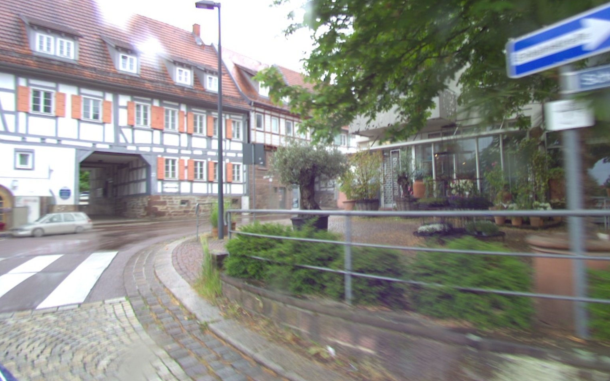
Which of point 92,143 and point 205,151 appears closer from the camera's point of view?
point 92,143

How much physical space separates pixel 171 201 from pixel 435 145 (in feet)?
49.7

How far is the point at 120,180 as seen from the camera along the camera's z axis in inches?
998

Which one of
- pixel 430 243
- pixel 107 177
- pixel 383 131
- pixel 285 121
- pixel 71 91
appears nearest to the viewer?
pixel 383 131

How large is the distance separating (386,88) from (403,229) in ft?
15.7

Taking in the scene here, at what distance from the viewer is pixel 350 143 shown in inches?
1419

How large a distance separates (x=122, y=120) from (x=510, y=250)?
65.7 ft

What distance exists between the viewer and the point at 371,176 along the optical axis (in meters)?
13.3

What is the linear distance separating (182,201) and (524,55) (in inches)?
876

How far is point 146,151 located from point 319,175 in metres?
16.0

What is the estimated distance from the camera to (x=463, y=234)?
7.70 meters

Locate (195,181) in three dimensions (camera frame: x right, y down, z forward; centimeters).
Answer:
(-654, -55, 2406)

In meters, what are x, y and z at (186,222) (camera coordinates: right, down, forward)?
(-6.29, 1.63, 21.36)

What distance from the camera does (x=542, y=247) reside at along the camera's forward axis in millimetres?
6855

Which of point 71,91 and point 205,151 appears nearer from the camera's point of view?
point 71,91

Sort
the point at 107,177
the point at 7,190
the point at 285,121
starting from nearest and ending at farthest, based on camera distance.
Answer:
the point at 7,190 → the point at 107,177 → the point at 285,121

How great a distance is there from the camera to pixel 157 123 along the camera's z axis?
22434 millimetres

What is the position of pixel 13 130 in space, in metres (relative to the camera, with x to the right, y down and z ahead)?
(-12.78, -2.59, 17.80)

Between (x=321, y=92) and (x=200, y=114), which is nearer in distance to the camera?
(x=321, y=92)

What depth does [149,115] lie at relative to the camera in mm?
22229

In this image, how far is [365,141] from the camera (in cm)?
3762

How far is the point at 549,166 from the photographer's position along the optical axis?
37.3 feet

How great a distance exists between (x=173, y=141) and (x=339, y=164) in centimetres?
1640
